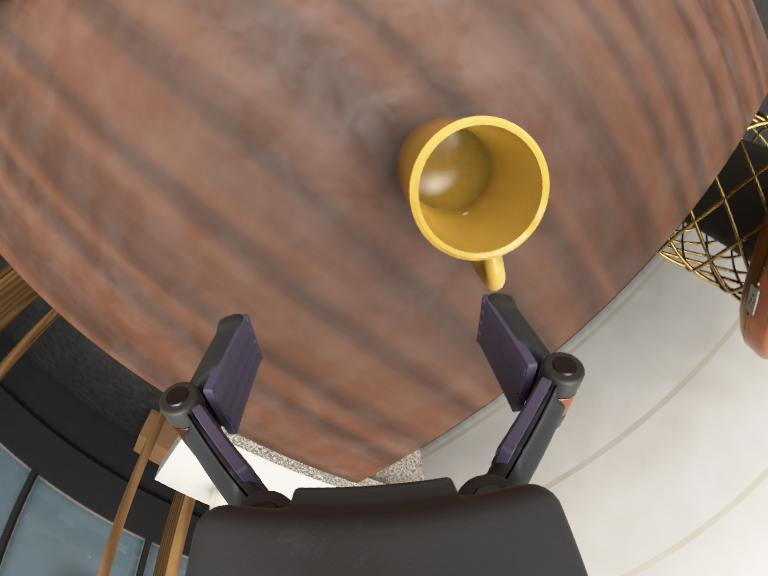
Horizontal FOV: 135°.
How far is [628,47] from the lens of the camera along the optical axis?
0.507 feet

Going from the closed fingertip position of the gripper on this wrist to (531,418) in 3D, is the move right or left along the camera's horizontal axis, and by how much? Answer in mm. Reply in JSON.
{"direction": "right", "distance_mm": 46}

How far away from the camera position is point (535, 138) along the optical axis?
196mm

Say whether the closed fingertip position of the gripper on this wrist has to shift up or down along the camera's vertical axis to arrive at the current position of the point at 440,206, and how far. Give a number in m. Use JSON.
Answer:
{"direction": "up", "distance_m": 0.072}

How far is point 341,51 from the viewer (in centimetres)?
16.3

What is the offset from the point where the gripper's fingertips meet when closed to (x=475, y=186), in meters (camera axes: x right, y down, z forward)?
(0.069, -0.085, 0.072)

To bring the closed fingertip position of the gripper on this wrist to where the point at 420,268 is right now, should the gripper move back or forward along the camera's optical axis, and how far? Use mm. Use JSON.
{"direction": "forward", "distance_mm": 107}

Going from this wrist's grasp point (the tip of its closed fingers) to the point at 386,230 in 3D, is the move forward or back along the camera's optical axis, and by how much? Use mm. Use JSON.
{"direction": "forward", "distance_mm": 90}

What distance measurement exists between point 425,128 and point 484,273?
9.3 centimetres

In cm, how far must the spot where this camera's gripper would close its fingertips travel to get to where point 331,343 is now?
14.5

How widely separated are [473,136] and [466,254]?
0.09 meters

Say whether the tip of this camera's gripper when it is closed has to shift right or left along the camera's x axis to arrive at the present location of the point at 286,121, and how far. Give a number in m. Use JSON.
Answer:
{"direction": "left", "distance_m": 0.055}

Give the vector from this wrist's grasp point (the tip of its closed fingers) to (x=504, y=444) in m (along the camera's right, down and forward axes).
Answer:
(0.037, 0.022, -0.065)

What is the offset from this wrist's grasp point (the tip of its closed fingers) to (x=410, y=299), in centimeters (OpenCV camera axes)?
(2.8, -0.8, 12.0)

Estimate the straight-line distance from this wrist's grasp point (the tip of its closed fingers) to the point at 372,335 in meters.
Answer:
0.14

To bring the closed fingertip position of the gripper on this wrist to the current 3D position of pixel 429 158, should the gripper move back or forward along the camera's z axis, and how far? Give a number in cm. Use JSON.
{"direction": "forward", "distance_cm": 6.1}

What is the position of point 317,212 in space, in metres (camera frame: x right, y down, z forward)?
(-0.045, -0.051, 0.215)

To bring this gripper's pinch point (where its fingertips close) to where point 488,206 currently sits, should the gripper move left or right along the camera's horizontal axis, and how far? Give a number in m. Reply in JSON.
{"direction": "right", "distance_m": 0.072}

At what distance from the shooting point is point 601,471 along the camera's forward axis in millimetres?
893

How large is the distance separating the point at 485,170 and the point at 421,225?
0.09 metres
